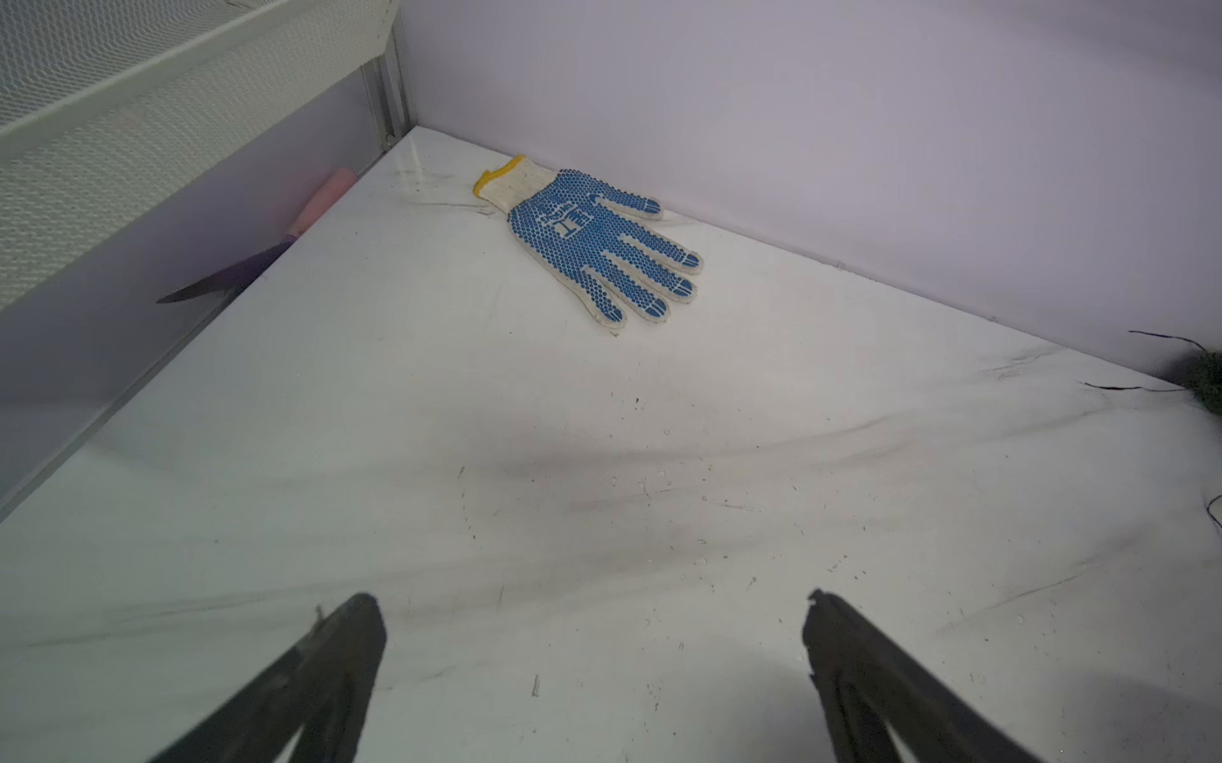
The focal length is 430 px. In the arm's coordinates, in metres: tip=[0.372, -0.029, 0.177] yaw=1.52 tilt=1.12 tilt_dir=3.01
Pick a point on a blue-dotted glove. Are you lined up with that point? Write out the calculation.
Blue-dotted glove: pixel (600, 252)
Going straight down, the gripper lands at: (552, 676)
Error right in the image ≈ 0.023 m
Error up in the image ≈ 0.299 m
Image right, in the arm's axes = (cos(yaw), sin(yaw)) = (cos(1.52), sin(1.52)) = (0.051, 0.999)
Image up, in the arm's axes = (-sin(yaw), cos(yaw)) = (-0.999, 0.051)
Move = error right · image right + error up · image up = 0.023 · (0.051, 0.999) + 0.299 · (-0.999, 0.051) = (-0.298, 0.038) m
New position = tip + move = (0.372, -0.029) + (-0.298, 0.038) = (0.074, 0.009) m
Length of the move = √((-0.298)² + 0.038²) = 0.300 m
Lined up (within 0.02 m)? 0.300 ≥ 0.02, so no
